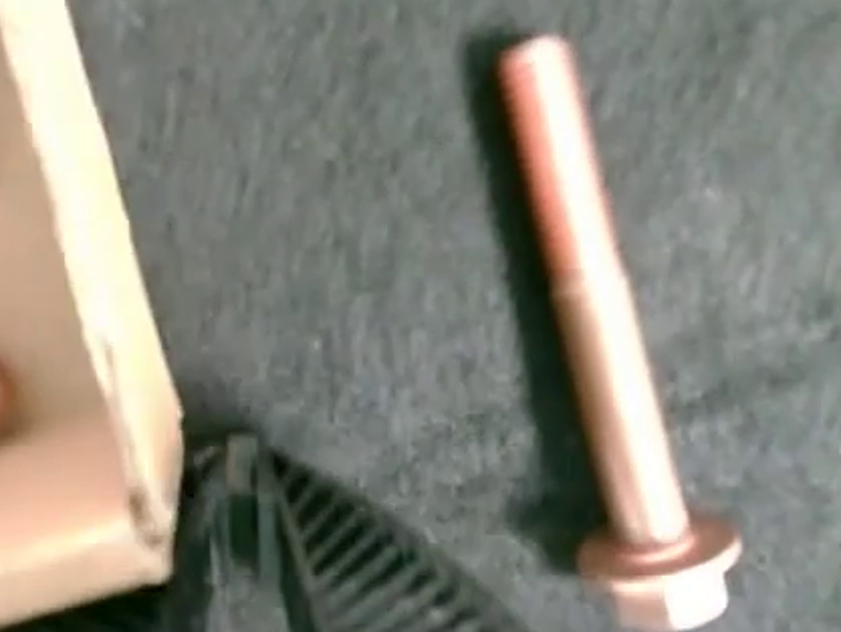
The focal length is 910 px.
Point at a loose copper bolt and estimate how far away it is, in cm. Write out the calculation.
Pixel: (595, 320)
Edges: (500, 93), (686, 629)
Span in pixels = √((686 - 500)² + (629 - 93)²) = 567 px
Physical span ≈ 8.4 cm
Distance from the camera = focal length × physical span / span in pixels = 910 × 8.4 / 567 = 13.5 cm
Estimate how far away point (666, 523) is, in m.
0.139
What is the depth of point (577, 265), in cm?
13.2
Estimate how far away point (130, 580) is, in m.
0.098
